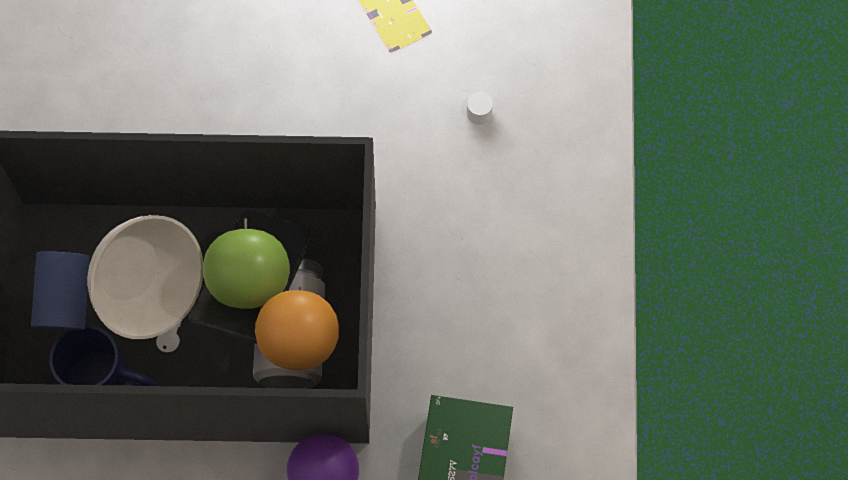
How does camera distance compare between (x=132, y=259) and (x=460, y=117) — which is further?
(x=460, y=117)

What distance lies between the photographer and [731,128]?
2719 millimetres

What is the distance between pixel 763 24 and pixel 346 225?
129.9 cm

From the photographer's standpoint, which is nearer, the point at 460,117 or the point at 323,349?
the point at 323,349

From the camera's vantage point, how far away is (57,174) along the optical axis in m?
1.659

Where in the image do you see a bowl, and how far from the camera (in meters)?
[145, 276], 1.581 meters

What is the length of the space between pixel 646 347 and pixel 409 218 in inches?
36.99

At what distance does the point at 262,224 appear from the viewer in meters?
1.659

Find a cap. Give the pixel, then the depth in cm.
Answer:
[479,108], 175.7 cm

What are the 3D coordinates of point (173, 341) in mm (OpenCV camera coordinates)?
(-256, 104, 1676)

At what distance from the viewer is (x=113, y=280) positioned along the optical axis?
156.0 cm

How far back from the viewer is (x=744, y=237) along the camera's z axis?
264.9cm

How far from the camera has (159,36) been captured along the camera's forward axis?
1810 millimetres

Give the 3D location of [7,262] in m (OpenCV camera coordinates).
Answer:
(-0.424, 0.023, 1.670)

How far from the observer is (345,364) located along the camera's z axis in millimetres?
1673

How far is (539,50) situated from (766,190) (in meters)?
0.980

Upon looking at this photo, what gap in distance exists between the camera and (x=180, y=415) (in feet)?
5.103

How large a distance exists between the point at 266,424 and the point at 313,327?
0.440 feet
